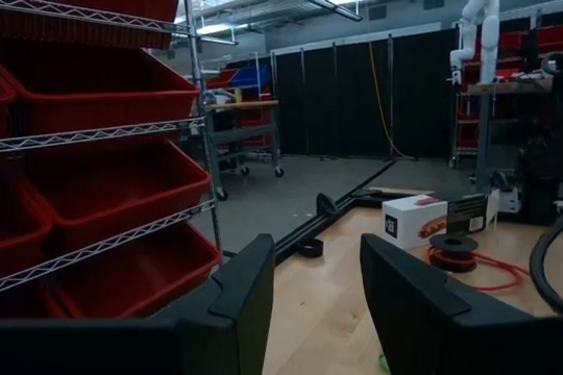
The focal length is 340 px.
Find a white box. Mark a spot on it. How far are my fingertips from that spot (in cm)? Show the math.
Where the fingertips would meet: at (322, 249), depth ≈ 11.0 cm
White box: at (415, 222), depth ≈ 55.8 cm
Forward = object depth − fingertip depth = 55.8 − 11.0 = 44.8 cm
Right of the fingertips ≈ 19.6 cm
Down from the fingertips ≈ 3.4 cm
Distance = √(forward² + right² + down²) = √(44.8² + 19.6² + 3.4²) = 49.0 cm
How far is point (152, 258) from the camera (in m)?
1.304
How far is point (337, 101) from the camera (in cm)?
464.6
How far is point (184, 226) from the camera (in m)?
1.442
